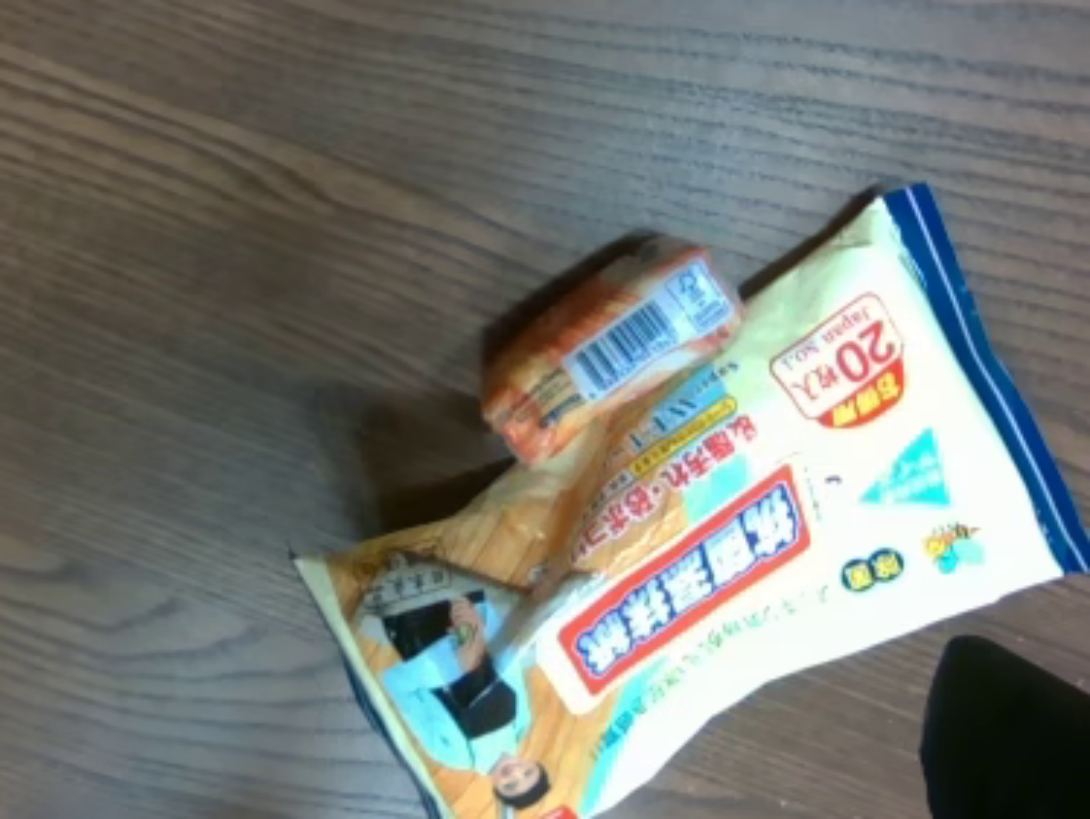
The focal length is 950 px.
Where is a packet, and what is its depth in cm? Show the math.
Pixel: (800, 499)
Edge pixels: (359, 700), (1006, 377)
Size in pixels = √((1006 − 359)² + (700 − 377)²) = 723 px
True size ≈ 21.9 cm
Distance = focal length × true size ÷ size in pixels = 950 × 21.9 ÷ 723 = 28.8 cm
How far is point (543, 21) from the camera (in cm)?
28.9
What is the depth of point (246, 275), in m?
0.310
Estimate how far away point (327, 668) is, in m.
0.335
